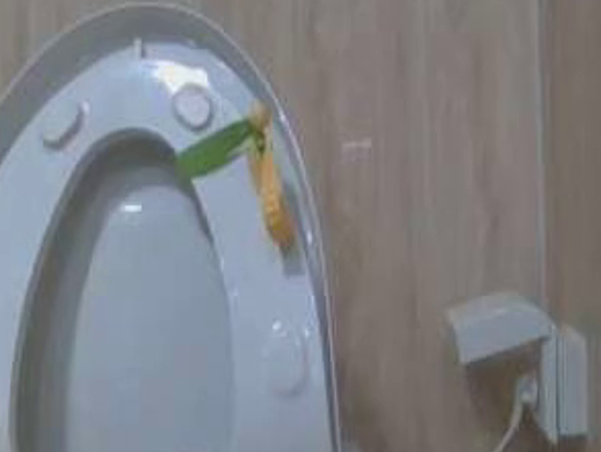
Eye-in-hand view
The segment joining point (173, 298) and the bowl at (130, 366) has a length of 6.3 cm.
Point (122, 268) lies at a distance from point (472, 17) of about 50.1 cm.
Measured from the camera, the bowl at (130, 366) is 64.7 cm away.
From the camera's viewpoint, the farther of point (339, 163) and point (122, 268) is point (339, 163).
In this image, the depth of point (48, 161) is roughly 65.5 cm.
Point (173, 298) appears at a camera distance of 65.5 cm.
